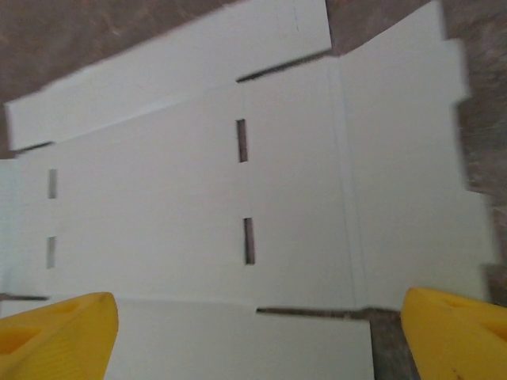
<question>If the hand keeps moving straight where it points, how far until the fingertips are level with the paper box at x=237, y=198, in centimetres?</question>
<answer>About 5.6 centimetres</answer>
